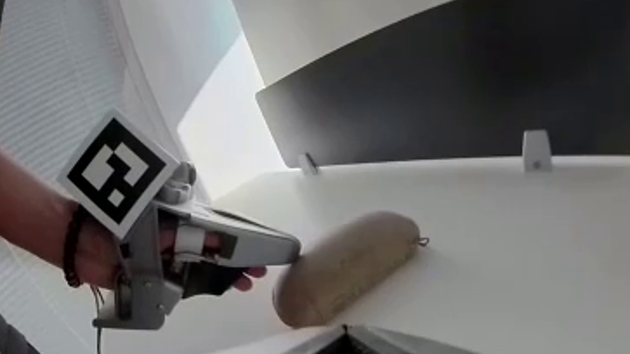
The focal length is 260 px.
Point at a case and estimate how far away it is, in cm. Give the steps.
Location: (347, 262)
Opposite edges: (282, 320), (404, 215)
Apparent span = √((404 - 282)² + (320 - 215)²) = 161 px
Actual span ≈ 15.9 cm
Depth = focal length · actual span / apparent span = 260 · 15.9 / 161 = 25.7 cm
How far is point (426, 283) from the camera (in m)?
0.240
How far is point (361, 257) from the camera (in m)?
0.243
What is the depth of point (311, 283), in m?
0.226
